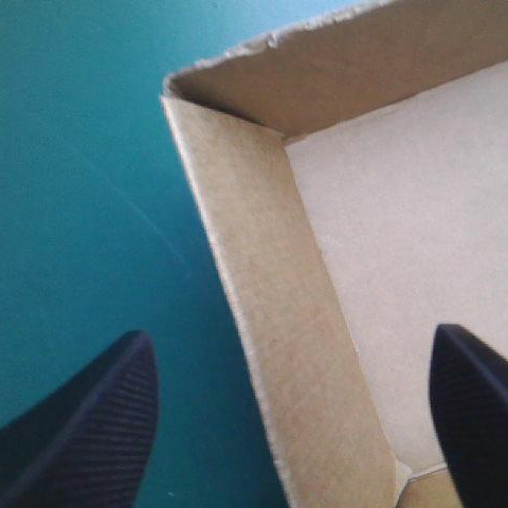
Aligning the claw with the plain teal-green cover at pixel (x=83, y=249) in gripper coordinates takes 11.4 cm to the left and 4.2 cm down.
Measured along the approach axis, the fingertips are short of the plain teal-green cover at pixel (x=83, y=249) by 16.8 cm.
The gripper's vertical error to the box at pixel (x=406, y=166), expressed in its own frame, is 0.6 cm up.
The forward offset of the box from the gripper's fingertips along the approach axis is 16.0 cm.
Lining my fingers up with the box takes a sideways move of 6.0 cm to the right.
